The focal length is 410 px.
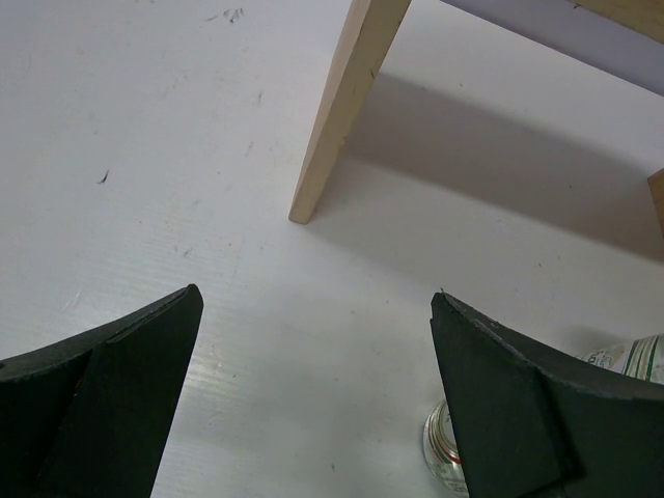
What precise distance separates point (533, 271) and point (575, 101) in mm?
265

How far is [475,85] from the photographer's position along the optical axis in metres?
0.439

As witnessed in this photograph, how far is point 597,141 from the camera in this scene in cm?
46.0

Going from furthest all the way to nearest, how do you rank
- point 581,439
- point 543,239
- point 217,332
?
point 543,239 → point 217,332 → point 581,439

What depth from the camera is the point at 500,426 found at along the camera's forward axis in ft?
0.293

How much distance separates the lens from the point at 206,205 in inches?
11.39

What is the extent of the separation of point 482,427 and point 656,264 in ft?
1.365

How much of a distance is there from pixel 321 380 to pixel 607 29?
558 millimetres

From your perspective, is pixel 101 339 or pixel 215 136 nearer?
pixel 101 339

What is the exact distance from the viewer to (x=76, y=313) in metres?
0.236

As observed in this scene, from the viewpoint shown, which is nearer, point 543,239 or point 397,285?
point 397,285

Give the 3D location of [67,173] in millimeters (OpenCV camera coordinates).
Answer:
(-176, -52, 270)

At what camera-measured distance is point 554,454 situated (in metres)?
0.068

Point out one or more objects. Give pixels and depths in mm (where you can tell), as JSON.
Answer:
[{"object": "clear bottle", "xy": [445, 451]}, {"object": "shelf leg", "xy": [342, 115], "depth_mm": 211}]

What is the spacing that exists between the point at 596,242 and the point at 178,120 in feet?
1.286

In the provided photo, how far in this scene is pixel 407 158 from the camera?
364 mm

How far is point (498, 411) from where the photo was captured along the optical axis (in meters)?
0.091

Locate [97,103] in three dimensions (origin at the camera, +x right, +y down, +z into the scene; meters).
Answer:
(-0.174, -0.111, 0.299)
